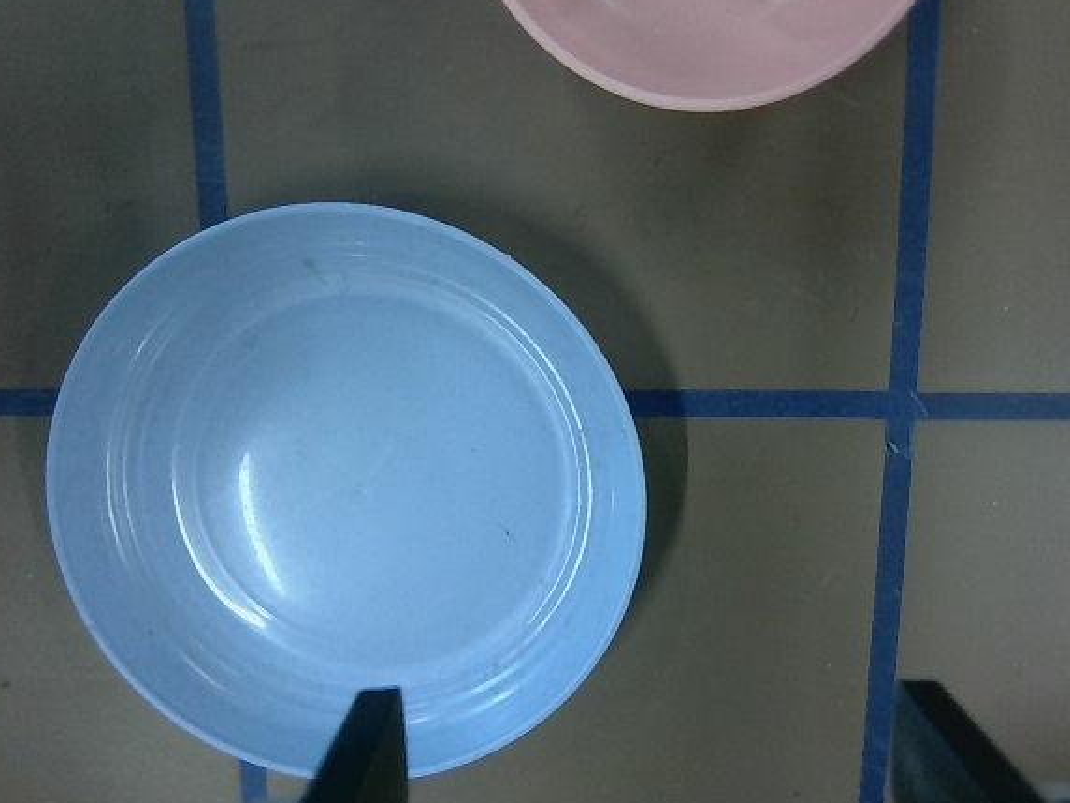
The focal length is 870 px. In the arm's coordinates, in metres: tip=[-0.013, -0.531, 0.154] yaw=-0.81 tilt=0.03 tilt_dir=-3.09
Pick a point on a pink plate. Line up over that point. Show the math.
Pink plate: pixel (674, 27)
Where the gripper would land: (626, 524)
Gap right in the image ≈ 0.018 m
Gap up in the image ≈ 0.161 m
Image right, in the arm's axes = (cos(yaw), sin(yaw)) = (cos(-0.81), sin(-0.81)) = (0.689, -0.724)
Image up, in the arm's axes = (-sin(yaw), cos(yaw)) = (0.724, 0.689)
Move = gap right × image right + gap up × image up = 0.018 × (0.689, -0.724) + 0.161 × (0.724, 0.689) = (0.129, 0.098) m
New position = tip + move = (-0.013, -0.531) + (0.129, 0.098) = (0.116, -0.433) m
Distance to move = √(0.129² + 0.098²) = 0.162 m
Lined up to begin with (within 0.02 m)? 0.162 ≥ 0.02, so no
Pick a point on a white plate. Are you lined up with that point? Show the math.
White plate: pixel (345, 467)
Where the gripper would land: (626, 524)
Gap right in the image ≈ -0.099 m
Gap up in the image ≈ 0.018 m
Image right, in the arm's axes = (cos(yaw), sin(yaw)) = (cos(-0.81), sin(-0.81)) = (0.689, -0.724)
Image up, in the arm's axes = (-sin(yaw), cos(yaw)) = (0.724, 0.689)
Move = gap right × image right + gap up × image up = -0.099 × (0.689, -0.724) + 0.018 × (0.724, 0.689) = (-0.055, 0.084) m
New position = tip + move = (-0.013, -0.531) + (-0.055, 0.084) = (-0.068, -0.447) m
Distance to move = √((-0.055)² + 0.084²) = 0.100 m
Lined up (within 0.02 m)? 0.100 ≥ 0.02, so no
